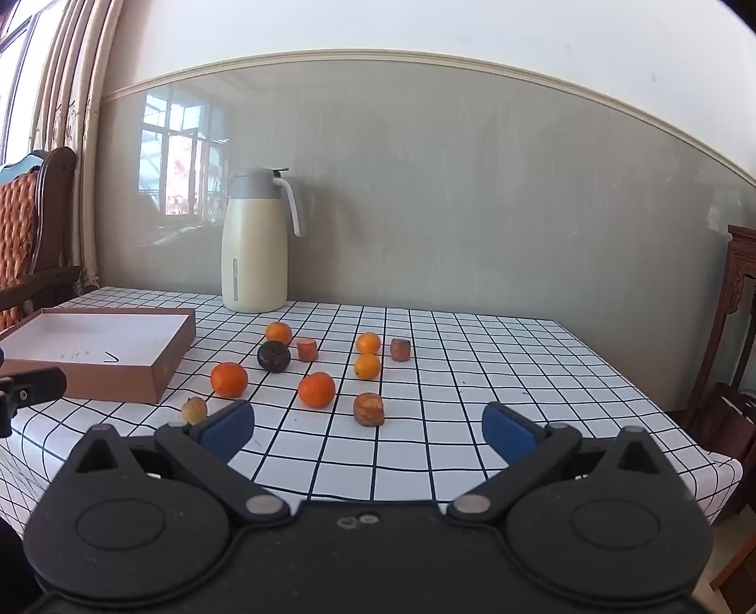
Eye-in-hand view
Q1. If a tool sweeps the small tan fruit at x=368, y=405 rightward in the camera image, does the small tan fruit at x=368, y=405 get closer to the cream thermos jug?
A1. no

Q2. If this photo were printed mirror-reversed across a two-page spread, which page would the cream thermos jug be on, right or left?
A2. right

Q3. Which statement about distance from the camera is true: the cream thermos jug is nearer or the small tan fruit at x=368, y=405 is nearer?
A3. the small tan fruit is nearer

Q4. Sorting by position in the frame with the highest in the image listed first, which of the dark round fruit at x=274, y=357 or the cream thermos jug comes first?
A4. the cream thermos jug

